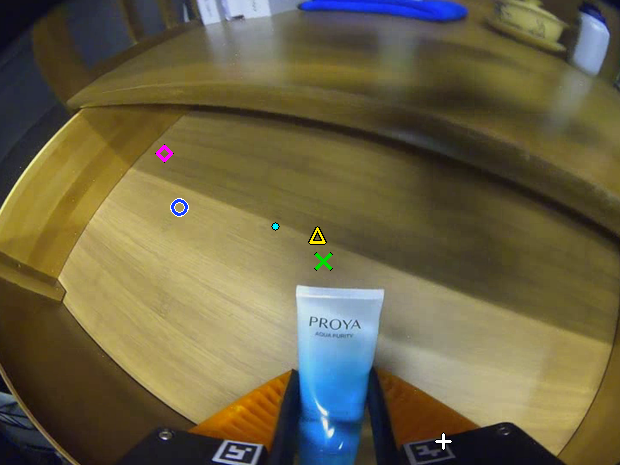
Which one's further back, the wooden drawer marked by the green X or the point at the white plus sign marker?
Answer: The wooden drawer marked by the green X.
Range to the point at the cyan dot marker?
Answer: 19.1 cm.
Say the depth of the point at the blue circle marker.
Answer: 21.4 cm.
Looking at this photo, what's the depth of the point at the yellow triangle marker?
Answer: 18.4 cm.
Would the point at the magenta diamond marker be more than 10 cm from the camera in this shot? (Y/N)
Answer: Y.
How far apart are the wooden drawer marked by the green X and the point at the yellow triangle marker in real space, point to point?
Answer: 2.1 cm.
